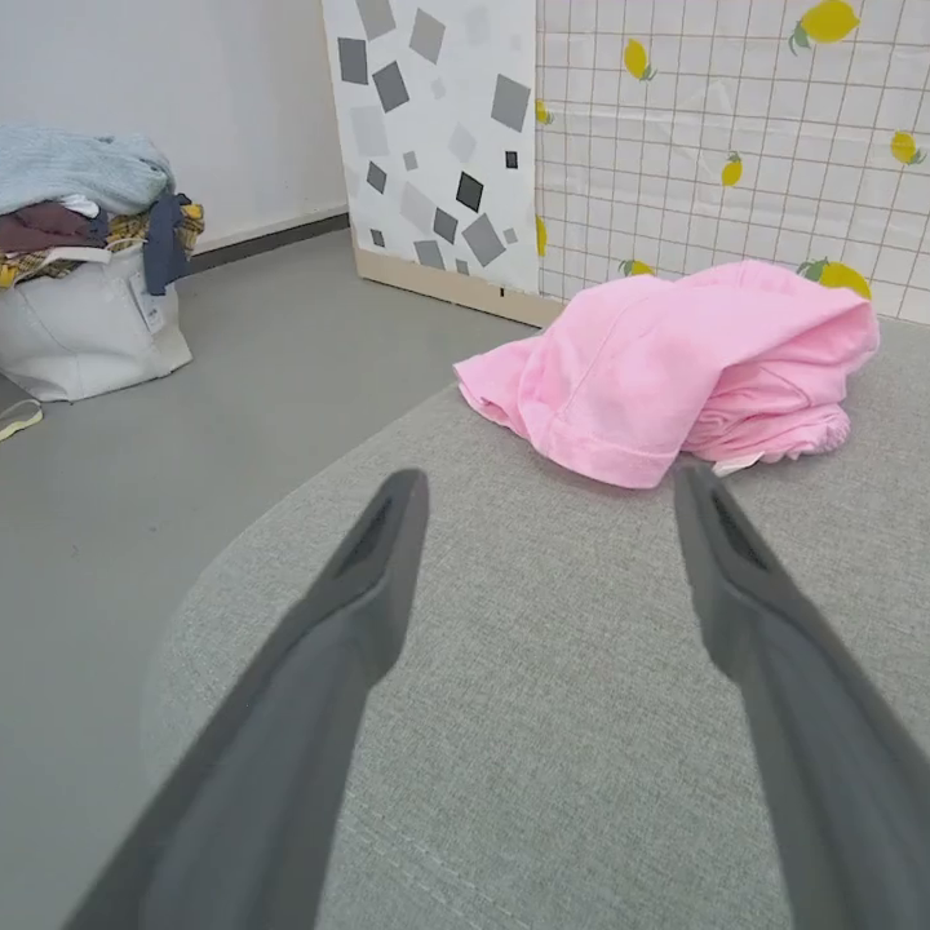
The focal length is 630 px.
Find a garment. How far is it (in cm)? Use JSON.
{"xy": [672, 368], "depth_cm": 28.7}
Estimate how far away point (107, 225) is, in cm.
106.4
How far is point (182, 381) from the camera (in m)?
1.218
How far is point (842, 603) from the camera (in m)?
0.247
